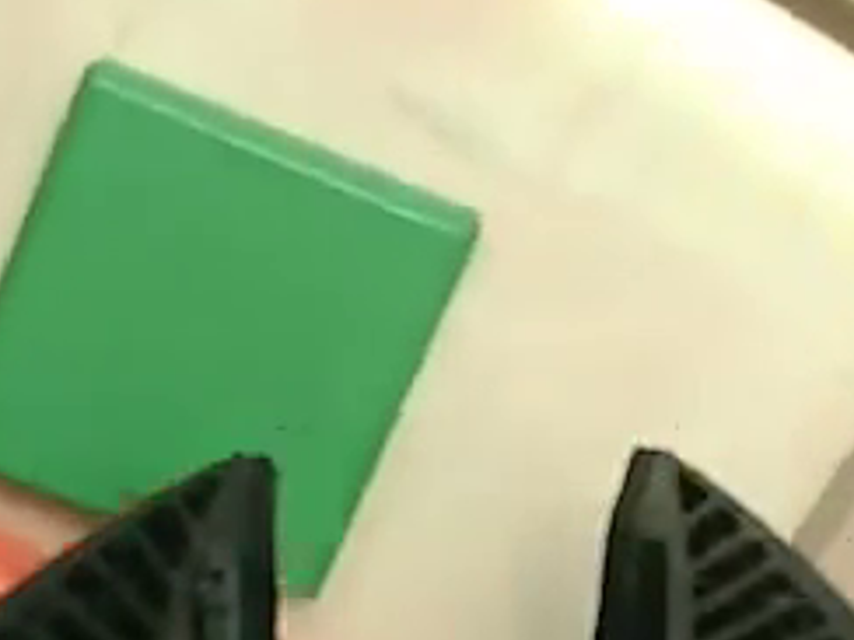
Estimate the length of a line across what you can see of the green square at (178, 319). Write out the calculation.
Physical size ≈ 3.5 cm
Edge pixels: (12, 251), (401, 410)
Size in pixels = √((401 - 12)² + (410 - 251)²) = 420 px
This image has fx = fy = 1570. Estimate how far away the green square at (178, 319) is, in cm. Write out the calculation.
Distance from the camera = focal length × physical size / size in pixels = 1570 × 3.5 / 420 = 13.1 cm
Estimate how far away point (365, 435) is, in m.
0.133
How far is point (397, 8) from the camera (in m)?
0.134
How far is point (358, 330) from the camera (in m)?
0.131
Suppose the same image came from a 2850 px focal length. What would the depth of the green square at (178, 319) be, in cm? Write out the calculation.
Distance from the camera = focal length × physical size / size in pixels = 2850 × 3.5 / 420 = 23.8 cm
